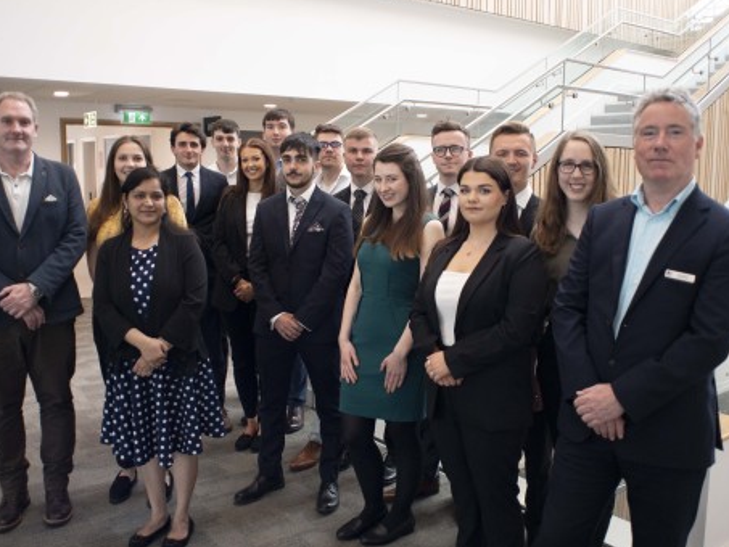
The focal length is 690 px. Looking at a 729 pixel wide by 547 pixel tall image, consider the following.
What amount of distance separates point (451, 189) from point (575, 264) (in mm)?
1355

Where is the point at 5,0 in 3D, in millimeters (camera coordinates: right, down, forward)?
(-3492, -2658, 6764)

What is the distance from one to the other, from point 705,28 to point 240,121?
23.6 ft

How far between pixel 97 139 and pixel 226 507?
24.6ft

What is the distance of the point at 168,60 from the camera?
307 inches

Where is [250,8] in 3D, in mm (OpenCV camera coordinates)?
(-1365, -3176, 8274)

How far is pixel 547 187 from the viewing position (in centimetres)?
261

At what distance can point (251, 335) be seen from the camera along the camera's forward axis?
4.14m

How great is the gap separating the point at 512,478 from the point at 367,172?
2.11 metres

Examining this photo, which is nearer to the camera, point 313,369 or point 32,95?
point 313,369

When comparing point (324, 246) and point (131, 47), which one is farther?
point (131, 47)

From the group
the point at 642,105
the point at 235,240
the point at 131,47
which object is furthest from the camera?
the point at 131,47

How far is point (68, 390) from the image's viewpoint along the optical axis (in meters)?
3.33

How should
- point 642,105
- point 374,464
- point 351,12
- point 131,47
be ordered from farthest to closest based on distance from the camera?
point 351,12
point 131,47
point 374,464
point 642,105

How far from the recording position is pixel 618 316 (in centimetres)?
204

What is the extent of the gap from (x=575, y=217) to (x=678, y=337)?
2.65 ft

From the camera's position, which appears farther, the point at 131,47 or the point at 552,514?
the point at 131,47

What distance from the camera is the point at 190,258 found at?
120 inches

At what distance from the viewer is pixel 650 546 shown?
2058 mm

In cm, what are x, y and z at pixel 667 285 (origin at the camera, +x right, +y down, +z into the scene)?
(85, 3, 193)

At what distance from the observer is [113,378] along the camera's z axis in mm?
3031

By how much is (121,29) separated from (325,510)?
6.07 m

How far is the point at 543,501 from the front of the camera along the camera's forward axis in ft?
9.14
